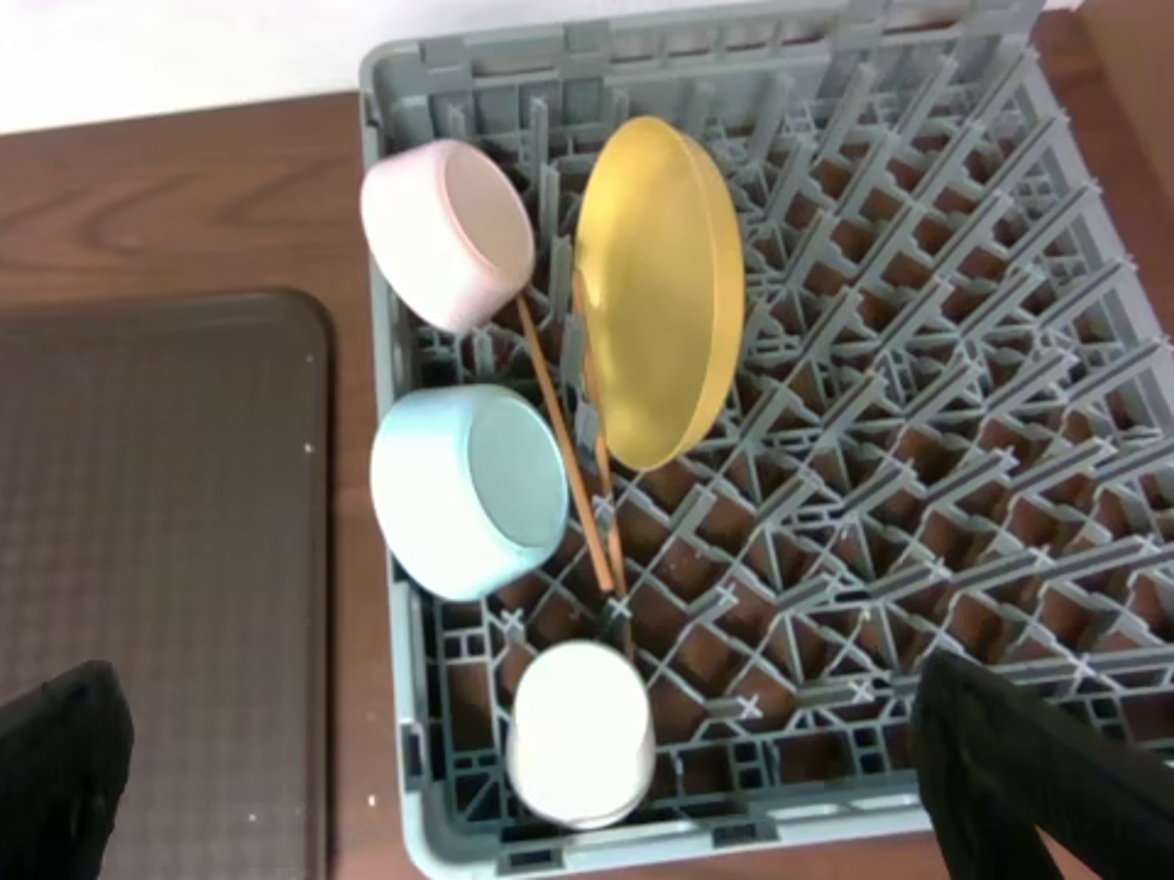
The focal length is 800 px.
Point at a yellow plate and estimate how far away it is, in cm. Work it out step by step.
Position in the image: (661, 265)
Opposite edges: (659, 121), (659, 465)
Apparent size = 465 − 121 = 344 px
Real size ≈ 17.5 cm
Distance = focal length × real size / apparent size = 800 × 17.5 / 344 = 40.7 cm
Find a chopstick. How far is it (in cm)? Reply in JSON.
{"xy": [529, 328], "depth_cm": 51.2}
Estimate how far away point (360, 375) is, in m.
0.54
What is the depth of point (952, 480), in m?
0.47
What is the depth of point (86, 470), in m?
0.52
